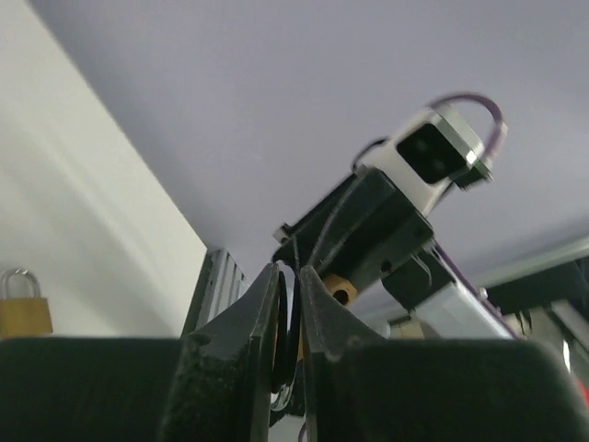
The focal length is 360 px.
Give me the depth of the spot at pixel (361, 278). Answer in centimetres. Approx. 23 centimeters.
Camera distance of the spot at pixel (45, 334) (centimetres)? Approx. 29 centimeters.
What's the depth to the spot at pixel (240, 133) (centimetres)? Approx. 61 centimeters.
Which is closer to where the photo was taken from, the spot at pixel (167, 318) or the spot at pixel (551, 198)? The spot at pixel (167, 318).
